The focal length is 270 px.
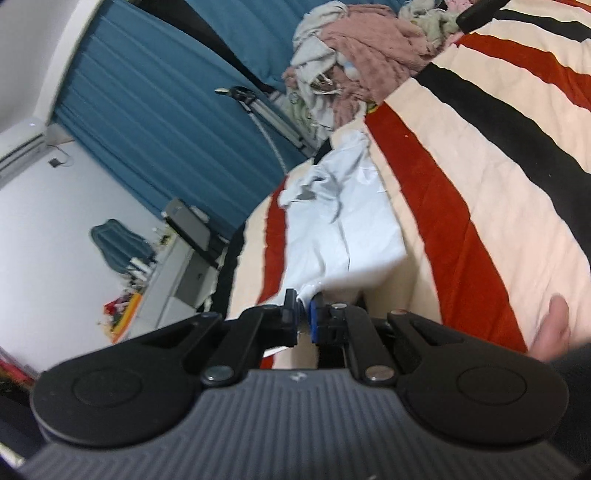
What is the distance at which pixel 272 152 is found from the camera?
1884 mm

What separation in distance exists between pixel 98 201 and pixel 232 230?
3.861 feet

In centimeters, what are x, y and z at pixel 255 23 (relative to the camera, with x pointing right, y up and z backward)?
(-27.9, 129.8, -136.2)

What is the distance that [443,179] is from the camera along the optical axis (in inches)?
16.64

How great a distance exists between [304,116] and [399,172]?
1161 mm

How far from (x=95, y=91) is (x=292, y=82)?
159.7cm

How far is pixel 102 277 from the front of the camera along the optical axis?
1.452m

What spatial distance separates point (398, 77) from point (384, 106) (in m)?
0.461

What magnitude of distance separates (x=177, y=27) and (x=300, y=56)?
1001 mm

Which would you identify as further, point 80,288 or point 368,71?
point 80,288

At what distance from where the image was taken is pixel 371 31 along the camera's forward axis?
992 millimetres

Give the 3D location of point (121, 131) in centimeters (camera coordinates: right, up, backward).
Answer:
(-140.7, 77.2, -172.9)

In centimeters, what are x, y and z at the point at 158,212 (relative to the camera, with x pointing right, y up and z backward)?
(-123.0, 14.8, -216.0)

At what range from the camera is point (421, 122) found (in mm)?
555

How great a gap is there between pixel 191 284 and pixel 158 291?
397 mm

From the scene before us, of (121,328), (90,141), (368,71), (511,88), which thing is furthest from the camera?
(90,141)

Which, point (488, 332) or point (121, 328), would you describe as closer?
point (488, 332)

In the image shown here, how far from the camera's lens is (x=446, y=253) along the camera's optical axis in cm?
33.5

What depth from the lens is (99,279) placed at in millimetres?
1425

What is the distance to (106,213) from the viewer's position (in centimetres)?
173.9

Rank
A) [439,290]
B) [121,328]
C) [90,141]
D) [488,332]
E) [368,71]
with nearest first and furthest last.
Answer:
[488,332], [439,290], [368,71], [121,328], [90,141]

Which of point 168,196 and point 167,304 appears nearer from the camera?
point 167,304

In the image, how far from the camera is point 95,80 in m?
1.451
